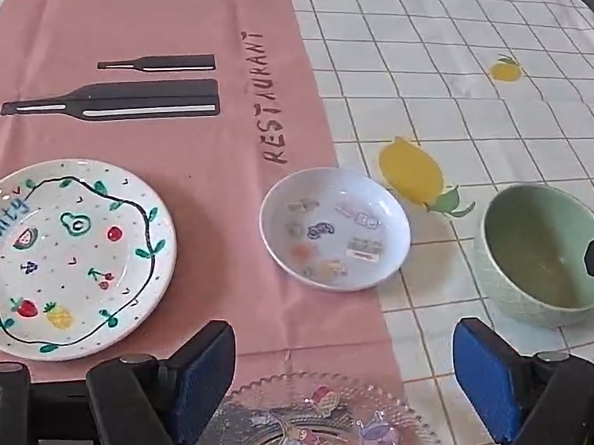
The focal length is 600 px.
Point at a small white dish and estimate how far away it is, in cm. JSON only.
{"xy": [336, 226], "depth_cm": 40.1}
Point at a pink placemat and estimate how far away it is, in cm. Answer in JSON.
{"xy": [149, 103], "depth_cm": 45.0}
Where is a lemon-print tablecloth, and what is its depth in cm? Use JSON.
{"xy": [498, 103], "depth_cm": 53.1}
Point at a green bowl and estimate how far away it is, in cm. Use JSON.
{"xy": [545, 265], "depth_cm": 40.1}
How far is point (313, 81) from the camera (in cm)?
50.1
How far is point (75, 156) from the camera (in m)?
0.401
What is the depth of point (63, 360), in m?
0.293
